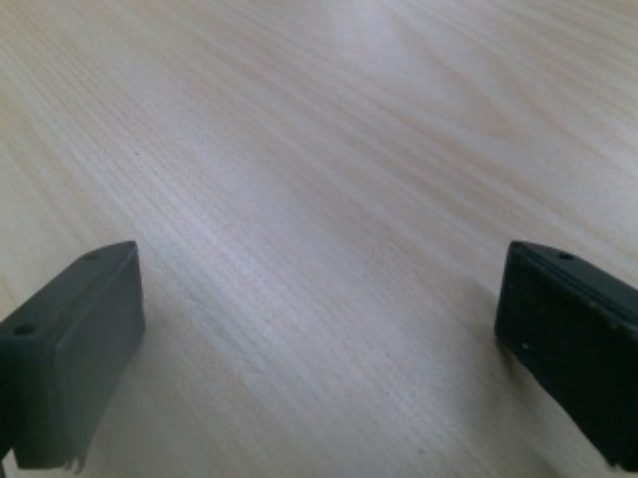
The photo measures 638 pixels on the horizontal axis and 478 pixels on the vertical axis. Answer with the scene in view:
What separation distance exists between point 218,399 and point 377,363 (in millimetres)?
36

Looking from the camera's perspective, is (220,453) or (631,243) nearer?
(220,453)

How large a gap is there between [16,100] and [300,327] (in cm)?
11.7

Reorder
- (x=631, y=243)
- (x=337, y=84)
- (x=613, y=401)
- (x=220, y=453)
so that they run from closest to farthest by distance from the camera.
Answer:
(x=613, y=401) < (x=220, y=453) < (x=631, y=243) < (x=337, y=84)

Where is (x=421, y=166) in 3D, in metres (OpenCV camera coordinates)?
(0.029, -0.021, 0.125)

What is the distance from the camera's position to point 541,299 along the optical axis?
3.09 inches

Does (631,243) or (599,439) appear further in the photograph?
(631,243)

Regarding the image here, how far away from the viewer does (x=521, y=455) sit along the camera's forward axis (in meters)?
0.092

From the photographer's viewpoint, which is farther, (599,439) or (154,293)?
(154,293)

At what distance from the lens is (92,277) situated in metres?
0.070

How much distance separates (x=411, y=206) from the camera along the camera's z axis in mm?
119

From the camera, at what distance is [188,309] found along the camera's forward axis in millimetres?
102

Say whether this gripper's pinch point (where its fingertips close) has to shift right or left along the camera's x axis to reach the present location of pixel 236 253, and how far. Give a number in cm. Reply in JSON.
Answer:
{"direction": "left", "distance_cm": 2.0}

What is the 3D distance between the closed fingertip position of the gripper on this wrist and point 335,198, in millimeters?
21

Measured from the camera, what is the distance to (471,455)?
91mm

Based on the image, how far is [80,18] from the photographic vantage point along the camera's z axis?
150 millimetres

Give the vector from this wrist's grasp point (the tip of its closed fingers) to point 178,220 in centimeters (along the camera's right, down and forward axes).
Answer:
(-3.6, -1.4, 0.0)

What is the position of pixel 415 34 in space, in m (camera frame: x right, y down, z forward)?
(0.033, -0.070, 0.152)

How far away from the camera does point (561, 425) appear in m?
0.094

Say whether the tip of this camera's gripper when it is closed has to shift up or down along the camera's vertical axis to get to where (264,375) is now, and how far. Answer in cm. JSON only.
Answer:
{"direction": "down", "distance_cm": 2.2}

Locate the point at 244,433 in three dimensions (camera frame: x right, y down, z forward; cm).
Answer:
(-1.6, 4.1, 9.0)

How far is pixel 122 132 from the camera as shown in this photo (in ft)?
0.414

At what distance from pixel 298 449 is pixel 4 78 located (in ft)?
0.483

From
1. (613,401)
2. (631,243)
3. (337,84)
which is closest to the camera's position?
(613,401)

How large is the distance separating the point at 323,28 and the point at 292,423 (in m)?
0.128

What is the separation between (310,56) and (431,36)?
43mm

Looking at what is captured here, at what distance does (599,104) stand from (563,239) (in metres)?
0.053
